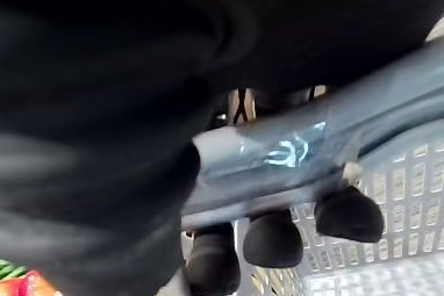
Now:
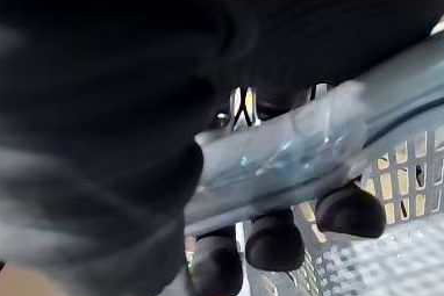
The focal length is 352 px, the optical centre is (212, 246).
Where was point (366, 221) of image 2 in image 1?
on the gripper
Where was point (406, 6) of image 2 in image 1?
on the gripper
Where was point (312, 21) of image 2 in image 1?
on the gripper
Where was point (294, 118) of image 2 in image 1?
moved
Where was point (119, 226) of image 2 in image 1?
on the gripper
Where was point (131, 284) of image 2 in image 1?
on the gripper
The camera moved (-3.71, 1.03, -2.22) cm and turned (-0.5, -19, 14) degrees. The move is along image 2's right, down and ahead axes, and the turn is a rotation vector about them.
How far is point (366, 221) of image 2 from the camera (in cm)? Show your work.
Same point in image 1: it moves with the camera, so can't triangulate
Depth by eye ~ 11.7 cm
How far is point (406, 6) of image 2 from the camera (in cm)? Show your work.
Same point in image 1: it moves with the camera, so can't triangulate
Depth by eye ~ 6.3 cm
